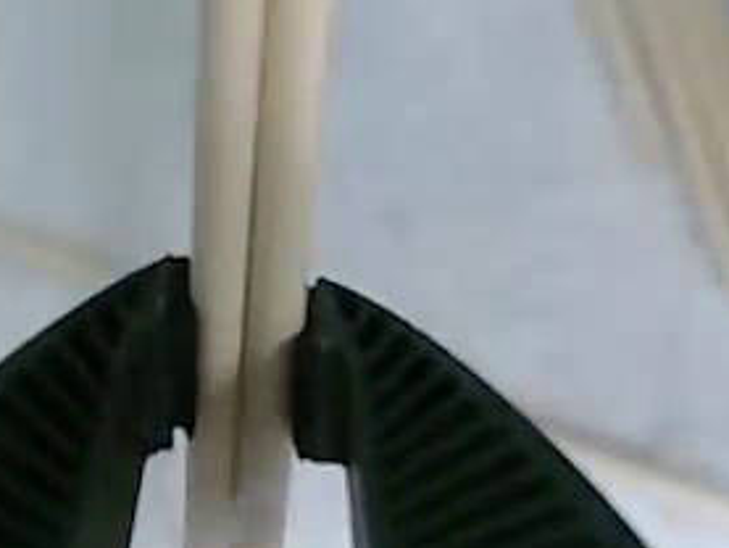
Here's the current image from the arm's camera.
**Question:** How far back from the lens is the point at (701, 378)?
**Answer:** 24.2 centimetres.

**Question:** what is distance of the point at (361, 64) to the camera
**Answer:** 23.7 centimetres.

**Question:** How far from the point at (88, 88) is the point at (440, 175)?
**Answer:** 7.3 centimetres.

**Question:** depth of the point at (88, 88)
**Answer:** 23.3 centimetres.

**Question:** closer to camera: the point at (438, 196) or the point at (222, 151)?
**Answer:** The point at (222, 151).

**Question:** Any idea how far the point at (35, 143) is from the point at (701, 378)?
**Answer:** 14.0 centimetres.

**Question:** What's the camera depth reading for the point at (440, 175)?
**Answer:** 23.9 centimetres.

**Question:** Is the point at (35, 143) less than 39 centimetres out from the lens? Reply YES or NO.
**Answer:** YES.

